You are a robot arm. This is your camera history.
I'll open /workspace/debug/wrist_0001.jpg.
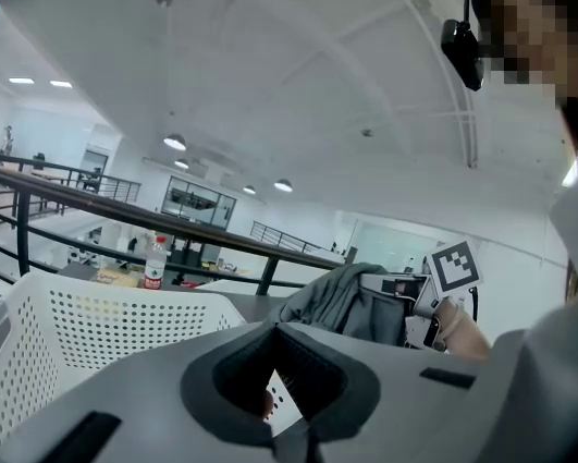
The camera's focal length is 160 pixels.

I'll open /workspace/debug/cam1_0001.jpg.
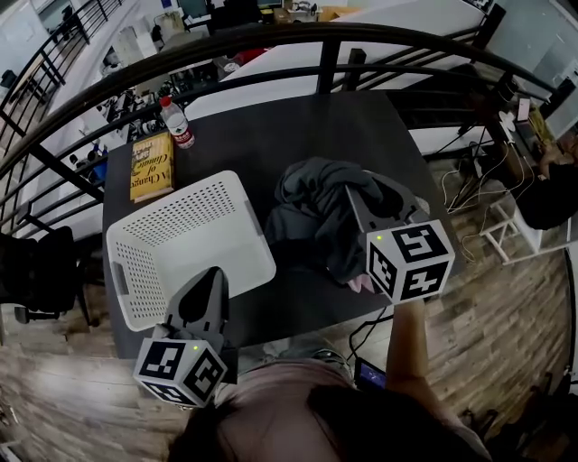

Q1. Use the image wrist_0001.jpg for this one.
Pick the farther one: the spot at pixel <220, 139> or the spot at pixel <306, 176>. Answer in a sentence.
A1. The spot at pixel <306, 176> is deeper.

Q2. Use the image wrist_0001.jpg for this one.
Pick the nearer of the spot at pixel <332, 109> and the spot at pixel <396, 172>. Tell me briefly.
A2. Looks like the spot at pixel <332, 109>.

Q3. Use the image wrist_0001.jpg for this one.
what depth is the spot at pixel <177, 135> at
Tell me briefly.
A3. Roughly 2.91 meters.

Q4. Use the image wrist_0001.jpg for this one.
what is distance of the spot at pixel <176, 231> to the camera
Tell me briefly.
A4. Roughly 0.63 meters from the viewpoint.

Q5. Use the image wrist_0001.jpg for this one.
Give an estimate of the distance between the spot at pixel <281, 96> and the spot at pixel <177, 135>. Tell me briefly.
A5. Best guess: 2.35 meters.

